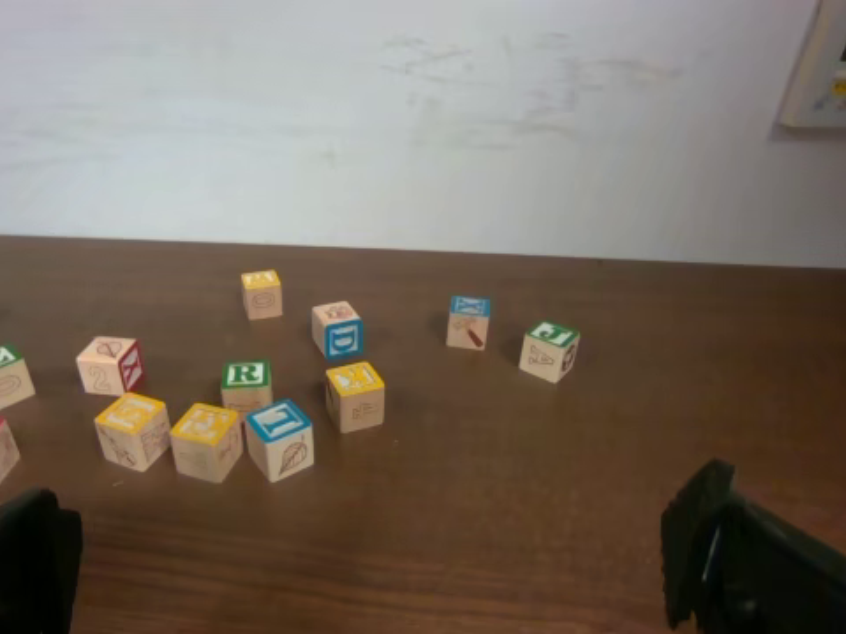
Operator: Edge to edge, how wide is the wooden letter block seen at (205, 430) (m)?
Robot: 0.042 m
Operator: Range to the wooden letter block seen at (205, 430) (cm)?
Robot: 32.9 cm
